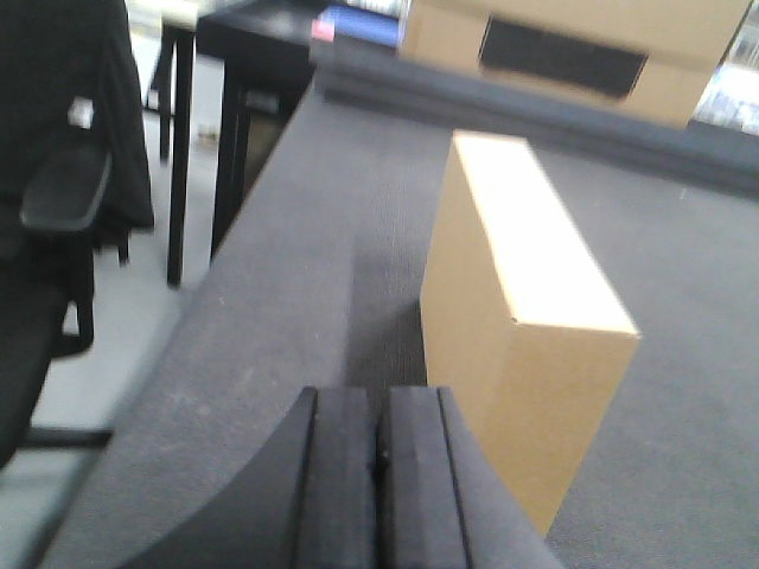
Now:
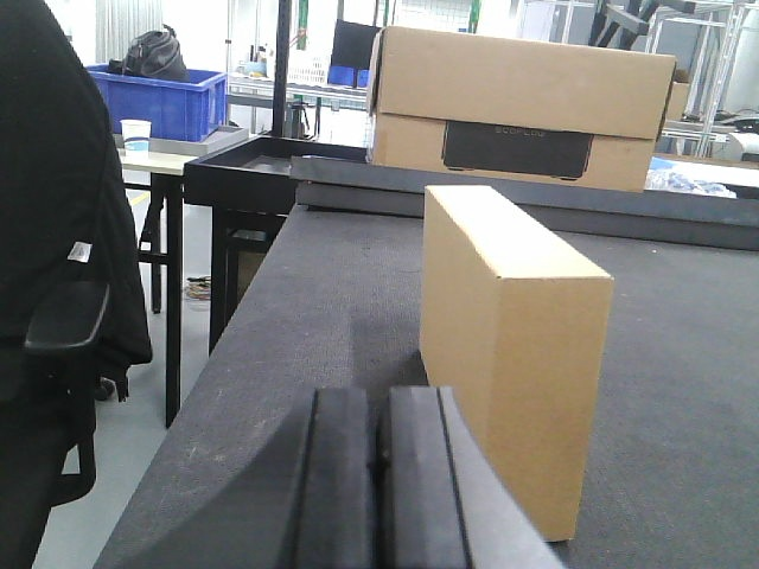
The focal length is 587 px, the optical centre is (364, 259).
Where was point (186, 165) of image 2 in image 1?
[200, 19]
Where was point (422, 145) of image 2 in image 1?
[459, 39]
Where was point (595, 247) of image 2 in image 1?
[620, 185]
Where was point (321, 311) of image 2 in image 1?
[325, 237]
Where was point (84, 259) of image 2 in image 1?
[85, 115]
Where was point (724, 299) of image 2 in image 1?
[741, 266]
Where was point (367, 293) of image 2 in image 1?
[374, 219]
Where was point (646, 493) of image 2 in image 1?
[619, 500]
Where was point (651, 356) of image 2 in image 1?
[654, 331]
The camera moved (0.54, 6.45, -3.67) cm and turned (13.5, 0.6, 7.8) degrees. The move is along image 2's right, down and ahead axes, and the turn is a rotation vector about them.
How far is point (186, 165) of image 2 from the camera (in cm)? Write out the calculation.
Match in image 1: (200, 19)
Lens distortion: small
Without the rotation = (200, 19) rotated by (-13.5, -0.6, -7.8) degrees = (183, 191)
Disparity in y = 191 − 165 = 26 px
Pixels from centre = 191 − 259 = -68 px
Depth = (focal length × move down − pixels from centre × move ahead) / disparity = (587 × 6.45 − (-68) × (-3.67)) / 26 = (3786.15 − 249.56) / 26 = 3536.59 / 26 = 136.0 cm
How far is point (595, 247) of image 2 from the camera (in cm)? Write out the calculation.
Match in image 1: (620, 185)
Lens distortion: small
Without the rotation = (620, 185) rotated by (-13.5, -0.6, -7.8) degrees = (608, 290)
Disparity in y = 290 − 247 = 43 px
Pixels from centre = 290 − 259 = 31 px
Depth = (focal length × move down − pixels from centre × move ahead) / disparity = (587 × 6.45 − 31 × (-3.67)) / 43 = (3786.15 − (-113.77)) / 43 = 3899.92 / 43 = 90.7 cm
